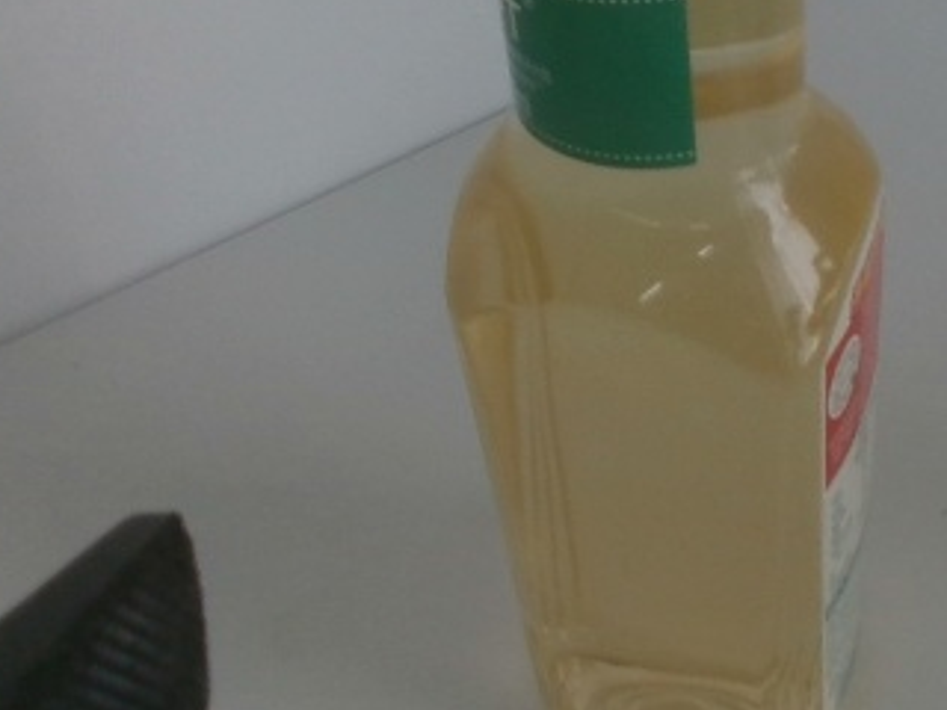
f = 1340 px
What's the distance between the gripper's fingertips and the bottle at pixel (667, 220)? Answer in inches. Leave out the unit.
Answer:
2.7
